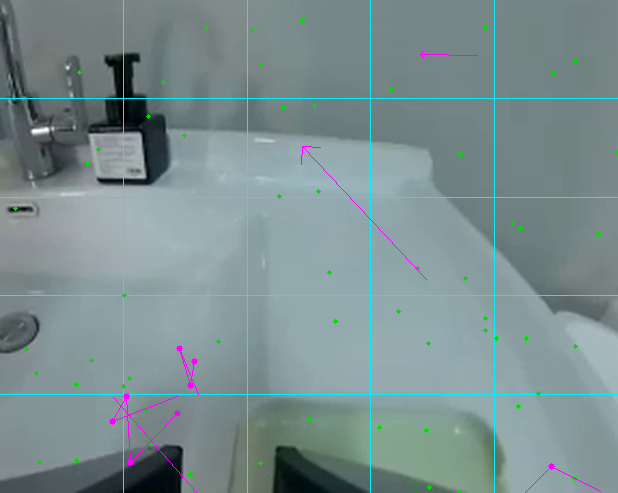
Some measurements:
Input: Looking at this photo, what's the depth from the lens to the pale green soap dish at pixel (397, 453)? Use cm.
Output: 13.1
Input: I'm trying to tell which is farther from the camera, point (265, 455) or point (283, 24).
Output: point (283, 24)
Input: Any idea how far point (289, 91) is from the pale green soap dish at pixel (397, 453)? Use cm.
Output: 51.9
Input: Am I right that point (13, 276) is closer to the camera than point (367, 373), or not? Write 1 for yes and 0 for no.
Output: 0
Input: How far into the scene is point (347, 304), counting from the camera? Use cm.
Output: 22.5
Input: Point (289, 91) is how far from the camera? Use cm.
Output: 51.5
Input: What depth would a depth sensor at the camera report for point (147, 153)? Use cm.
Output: 31.6
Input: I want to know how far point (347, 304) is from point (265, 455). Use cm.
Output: 12.2
